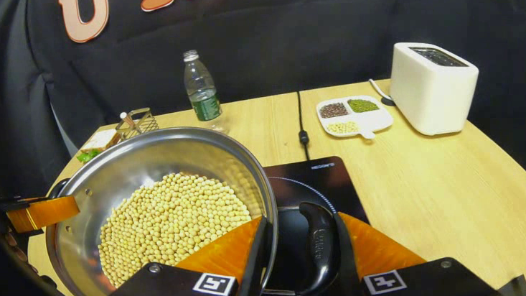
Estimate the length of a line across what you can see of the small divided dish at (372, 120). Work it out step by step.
Actual span ≈ 15.9 cm
Opposite edges: (318, 117), (391, 117)
Apparent span = 391 − 318 = 73 px
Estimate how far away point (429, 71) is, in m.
0.33
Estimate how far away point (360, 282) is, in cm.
6.4
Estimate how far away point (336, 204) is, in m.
0.25
